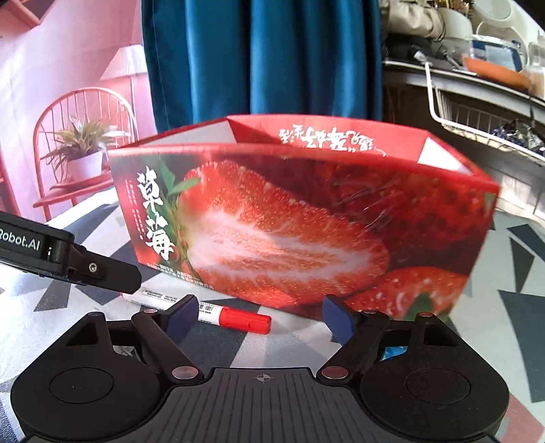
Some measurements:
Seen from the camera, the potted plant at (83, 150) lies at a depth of 0.692 m.
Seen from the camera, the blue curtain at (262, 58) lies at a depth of 0.377 m.
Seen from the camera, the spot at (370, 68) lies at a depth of 0.355 m.
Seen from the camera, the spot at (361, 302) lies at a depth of 0.157 m.
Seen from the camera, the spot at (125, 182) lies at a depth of 0.202 m.
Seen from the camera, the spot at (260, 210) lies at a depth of 0.156 m.
